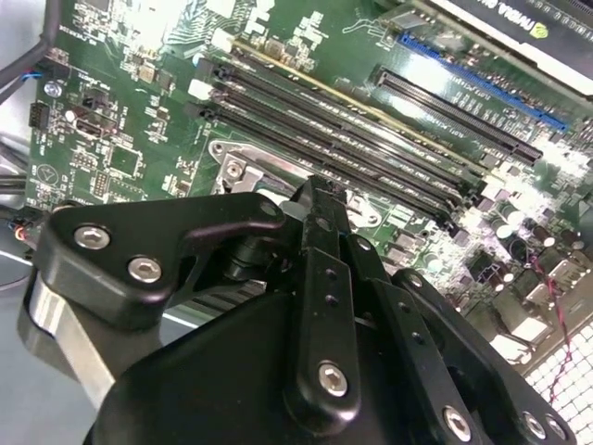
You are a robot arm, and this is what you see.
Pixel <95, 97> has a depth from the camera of 18.5 centimeters.
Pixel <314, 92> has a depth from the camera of 17.6 centimeters.
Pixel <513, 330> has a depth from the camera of 20.6 centimeters.
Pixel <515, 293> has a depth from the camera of 21.8 centimeters.
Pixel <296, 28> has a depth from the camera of 16.7 centimeters.
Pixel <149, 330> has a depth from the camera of 7.1 centimeters.
